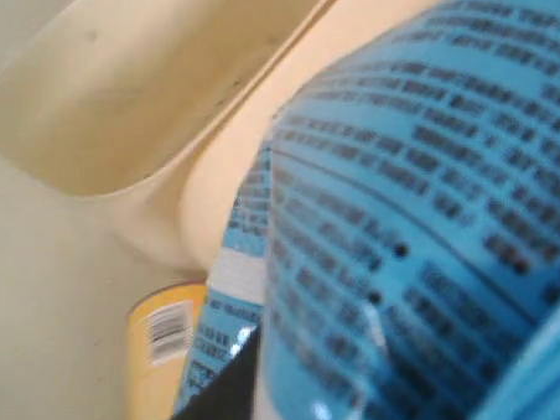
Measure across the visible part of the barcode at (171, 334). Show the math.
True size ≈ 3.2 cm
Opposite edges: (169, 306), (174, 357)
Size in pixels = √((174 - 169)² + (357 - 306)²) = 51 px
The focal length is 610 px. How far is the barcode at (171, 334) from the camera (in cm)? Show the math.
Distance from the camera = focal length · true size / size in pixels = 610 · 3.2 / 51 = 38.3 cm
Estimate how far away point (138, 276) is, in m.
0.474
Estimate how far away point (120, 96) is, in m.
0.486
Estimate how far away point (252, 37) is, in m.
0.538
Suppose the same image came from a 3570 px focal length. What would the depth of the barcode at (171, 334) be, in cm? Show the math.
Distance from the camera = focal length · true size / size in pixels = 3570 · 3.2 / 51 = 224.0 cm
